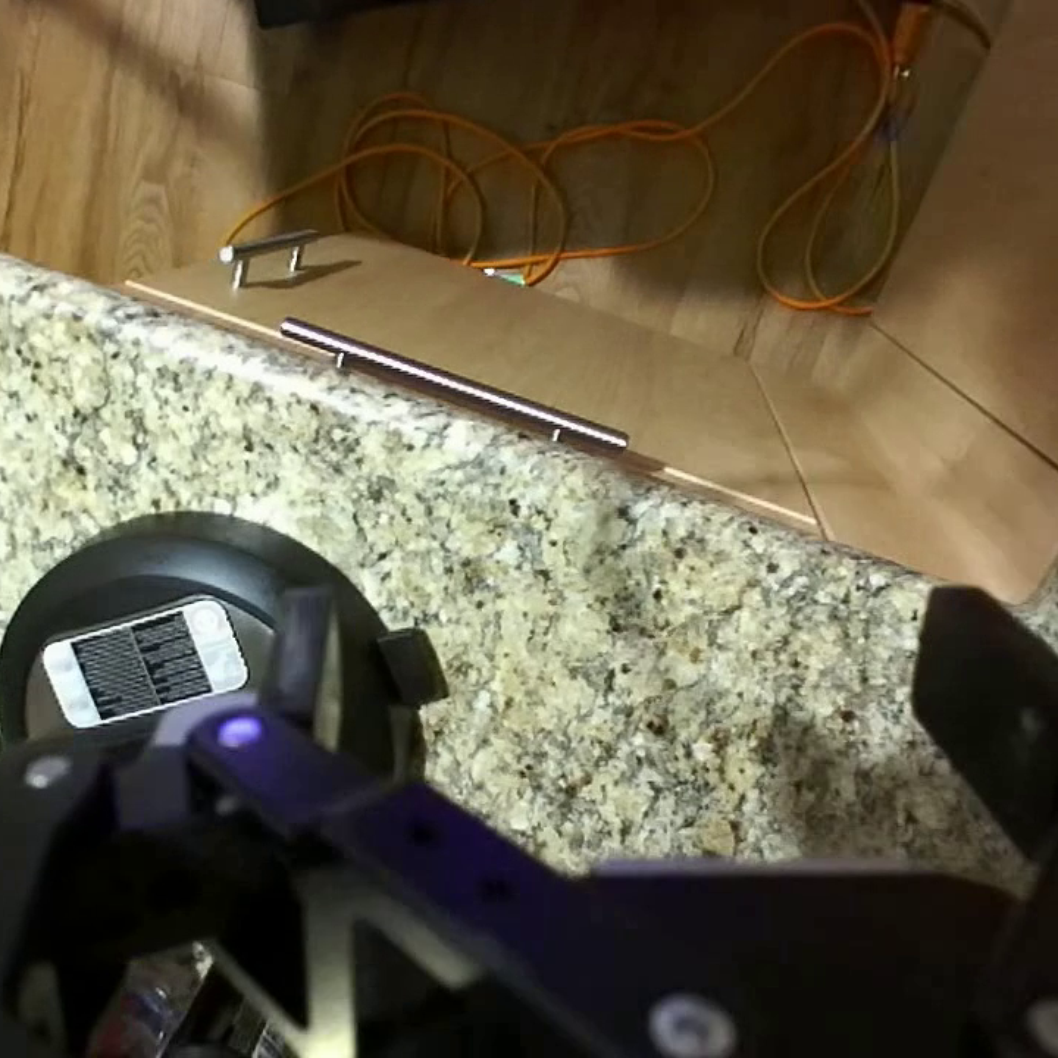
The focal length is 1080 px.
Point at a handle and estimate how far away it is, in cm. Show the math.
Pixel: (481, 391)
Endpoints: (280, 330), (625, 450)
Size in the image = sqrt((625 - 280)**2 + (450 - 330)**2) = 365 px
Actual size ~ 20.1 cm
Distance from the camera = focal length * actual size / size in the image = 1080 * 20.1 / 365 = 59.5 cm
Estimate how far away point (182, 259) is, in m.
1.400
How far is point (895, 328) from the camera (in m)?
1.062
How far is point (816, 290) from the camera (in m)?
1.270
